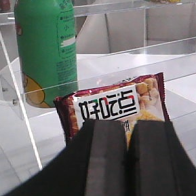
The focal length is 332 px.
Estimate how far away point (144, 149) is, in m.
0.094
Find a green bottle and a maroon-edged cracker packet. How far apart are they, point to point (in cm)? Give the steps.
Green bottle: at (44, 23), depth ≈ 35.3 cm
Maroon-edged cracker packet: at (115, 107), depth ≈ 37.3 cm
Difference in the image plane ≈ 11.8 cm
Depth difference = 37.3 - 35.3 = 2.0 cm
Distance = √(difference in the image plane² + depth difference²) = √(11.8² + 2.0²) = 12.0 cm
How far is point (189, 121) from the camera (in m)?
0.563
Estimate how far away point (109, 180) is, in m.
0.081
